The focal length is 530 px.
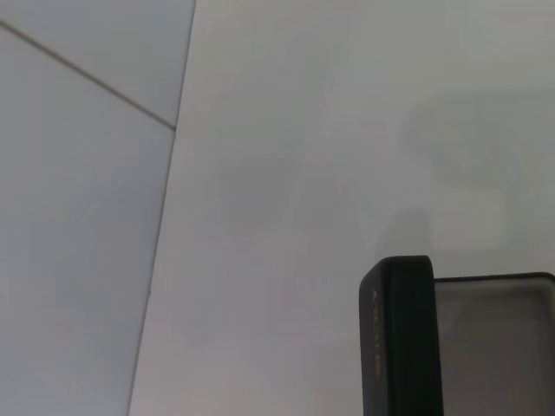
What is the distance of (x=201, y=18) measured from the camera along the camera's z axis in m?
0.486

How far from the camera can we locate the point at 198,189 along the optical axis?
427 millimetres

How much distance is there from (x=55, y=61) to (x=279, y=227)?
19.3cm

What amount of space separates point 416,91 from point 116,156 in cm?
22.2

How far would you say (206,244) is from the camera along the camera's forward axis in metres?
0.405

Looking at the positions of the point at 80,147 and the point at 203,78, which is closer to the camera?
the point at 80,147

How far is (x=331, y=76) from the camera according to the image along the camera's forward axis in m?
0.379

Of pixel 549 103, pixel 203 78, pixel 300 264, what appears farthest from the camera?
pixel 203 78

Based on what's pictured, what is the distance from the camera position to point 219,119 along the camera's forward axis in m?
0.437

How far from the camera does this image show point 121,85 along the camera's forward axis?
0.413 meters

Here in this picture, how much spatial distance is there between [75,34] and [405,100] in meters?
0.237

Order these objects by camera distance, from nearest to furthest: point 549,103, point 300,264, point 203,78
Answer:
1. point 549,103
2. point 300,264
3. point 203,78

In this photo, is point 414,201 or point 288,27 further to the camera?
point 288,27

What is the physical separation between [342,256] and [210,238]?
118 mm

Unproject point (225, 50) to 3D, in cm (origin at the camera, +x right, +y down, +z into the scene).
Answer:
(-4.0, -13.8, 45.6)

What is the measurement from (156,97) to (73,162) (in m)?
0.101

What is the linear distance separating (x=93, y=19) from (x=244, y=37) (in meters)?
0.121

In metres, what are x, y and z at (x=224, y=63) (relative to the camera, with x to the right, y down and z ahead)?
(-0.041, -0.125, 0.453)

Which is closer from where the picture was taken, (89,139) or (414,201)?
(414,201)

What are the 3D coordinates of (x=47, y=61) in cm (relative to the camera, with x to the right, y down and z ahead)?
(-15.3, -10.2, 36.4)

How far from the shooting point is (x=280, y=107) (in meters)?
0.401

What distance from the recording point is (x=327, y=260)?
1.098 feet

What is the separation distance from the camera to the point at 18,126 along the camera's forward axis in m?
0.343
